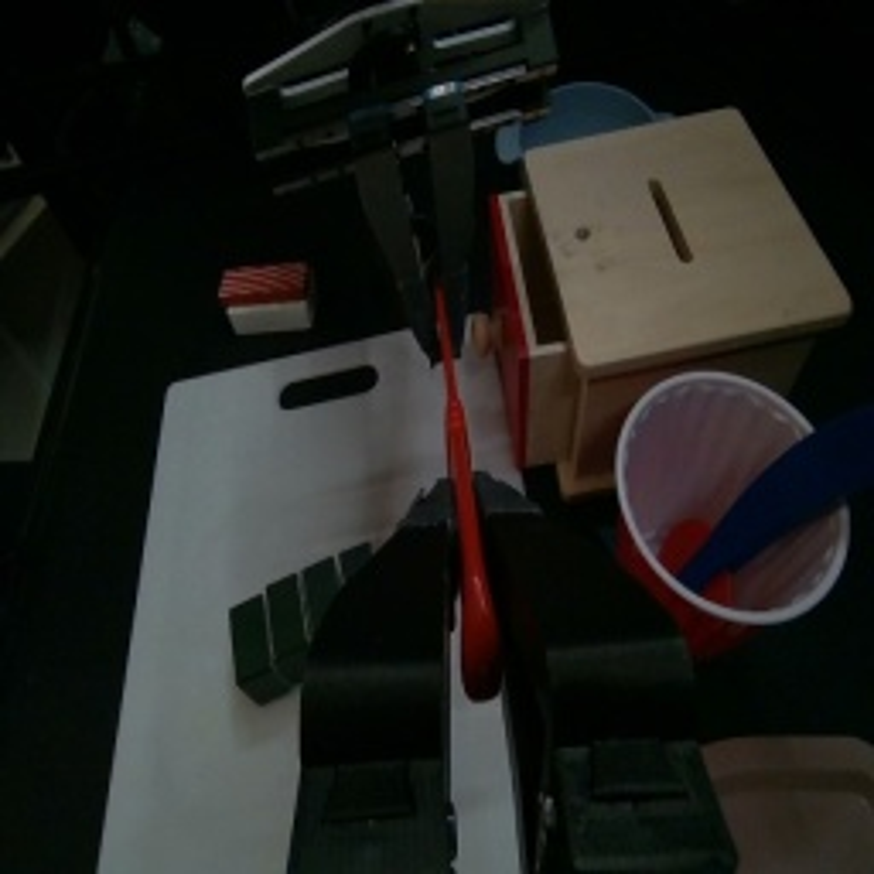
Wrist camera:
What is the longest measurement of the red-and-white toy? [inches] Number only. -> 3.0
